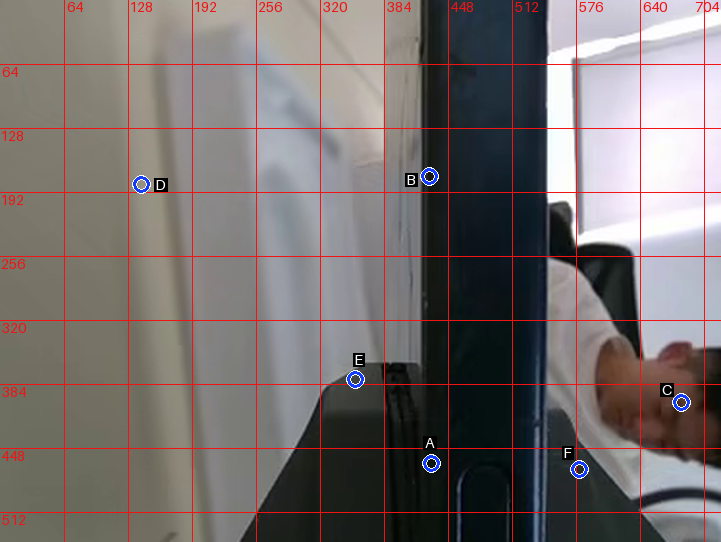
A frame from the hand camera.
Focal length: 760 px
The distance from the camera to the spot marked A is 57 mm.
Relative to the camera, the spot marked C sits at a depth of 976 mm.
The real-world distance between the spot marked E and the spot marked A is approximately 31 mm.
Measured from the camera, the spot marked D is 181 mm away.
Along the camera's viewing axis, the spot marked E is 88 mm out.
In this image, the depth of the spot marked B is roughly 60 mm.
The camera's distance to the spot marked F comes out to 73 mm.
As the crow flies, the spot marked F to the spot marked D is 137 mm.
